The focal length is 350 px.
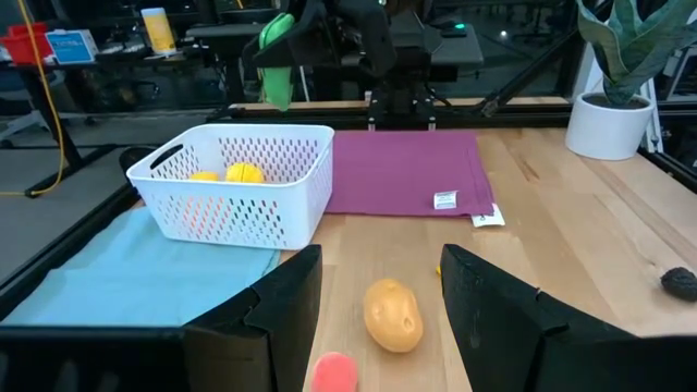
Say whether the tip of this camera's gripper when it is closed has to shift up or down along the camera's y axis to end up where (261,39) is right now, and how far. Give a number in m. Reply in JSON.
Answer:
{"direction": "up", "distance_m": 0.171}

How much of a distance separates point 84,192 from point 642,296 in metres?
2.59

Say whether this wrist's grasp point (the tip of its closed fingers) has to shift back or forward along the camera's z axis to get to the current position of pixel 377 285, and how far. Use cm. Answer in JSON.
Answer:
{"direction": "forward", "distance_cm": 16.7}

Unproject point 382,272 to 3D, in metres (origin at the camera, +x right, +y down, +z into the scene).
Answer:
(0.029, 0.069, 0.333)

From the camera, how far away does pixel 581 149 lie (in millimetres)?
516

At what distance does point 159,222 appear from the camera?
0.37 m

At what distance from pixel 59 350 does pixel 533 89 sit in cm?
71.6

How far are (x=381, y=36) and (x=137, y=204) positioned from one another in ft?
1.24

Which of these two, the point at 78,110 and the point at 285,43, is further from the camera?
the point at 78,110

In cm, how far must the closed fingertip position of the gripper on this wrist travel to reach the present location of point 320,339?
19.1

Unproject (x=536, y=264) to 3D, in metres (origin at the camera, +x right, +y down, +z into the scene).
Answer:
(0.175, 0.061, 0.332)

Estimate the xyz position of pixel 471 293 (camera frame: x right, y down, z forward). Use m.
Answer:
(0.028, 0.022, 0.084)

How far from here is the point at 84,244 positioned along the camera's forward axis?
0.39 metres

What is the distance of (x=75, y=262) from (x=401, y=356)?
343 millimetres

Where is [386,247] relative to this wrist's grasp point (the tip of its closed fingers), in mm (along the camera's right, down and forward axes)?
(25, 30, 254)

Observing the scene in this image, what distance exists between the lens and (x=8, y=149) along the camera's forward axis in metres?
2.72

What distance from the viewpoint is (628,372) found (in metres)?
0.04

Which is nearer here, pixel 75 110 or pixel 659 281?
pixel 659 281

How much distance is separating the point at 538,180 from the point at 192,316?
0.43m

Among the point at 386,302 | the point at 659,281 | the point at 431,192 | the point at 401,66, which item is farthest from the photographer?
the point at 401,66

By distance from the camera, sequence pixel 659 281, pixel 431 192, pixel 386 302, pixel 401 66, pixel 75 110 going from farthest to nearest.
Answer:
pixel 75 110 > pixel 401 66 > pixel 431 192 > pixel 659 281 > pixel 386 302

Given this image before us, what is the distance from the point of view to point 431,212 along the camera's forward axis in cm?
40.5

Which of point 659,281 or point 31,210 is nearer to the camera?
point 659,281

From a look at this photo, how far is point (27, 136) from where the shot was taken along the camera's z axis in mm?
2919

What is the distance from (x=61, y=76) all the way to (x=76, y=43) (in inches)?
75.39

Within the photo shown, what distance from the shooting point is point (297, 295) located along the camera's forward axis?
7.5 centimetres

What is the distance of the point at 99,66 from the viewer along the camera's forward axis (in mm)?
1759
